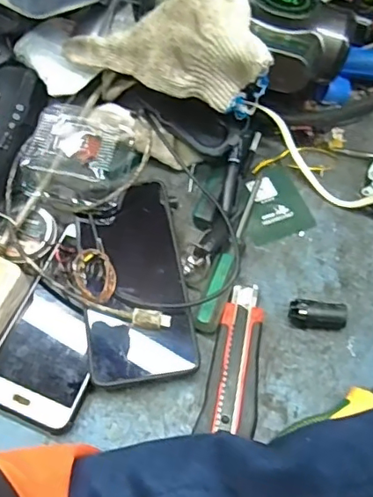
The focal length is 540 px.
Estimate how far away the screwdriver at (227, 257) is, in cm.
42.3
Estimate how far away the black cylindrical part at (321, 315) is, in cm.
39.4
